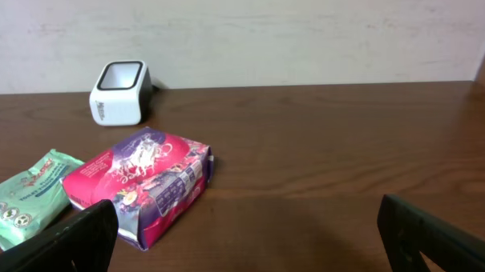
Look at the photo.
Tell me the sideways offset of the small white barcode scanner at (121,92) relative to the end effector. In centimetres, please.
left 21.1 cm
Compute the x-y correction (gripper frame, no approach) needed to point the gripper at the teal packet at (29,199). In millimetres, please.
left 229 mm / down 113 mm
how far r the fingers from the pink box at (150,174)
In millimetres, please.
211 mm
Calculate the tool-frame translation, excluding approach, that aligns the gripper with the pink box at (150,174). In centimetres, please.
left 10.1 cm / down 9.2 cm
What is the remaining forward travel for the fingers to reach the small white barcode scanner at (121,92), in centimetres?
35.5 cm
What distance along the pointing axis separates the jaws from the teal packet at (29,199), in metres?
0.144 m
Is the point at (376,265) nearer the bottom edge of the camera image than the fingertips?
yes
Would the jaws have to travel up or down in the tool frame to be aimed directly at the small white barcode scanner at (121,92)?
down
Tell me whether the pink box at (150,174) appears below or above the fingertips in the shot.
above
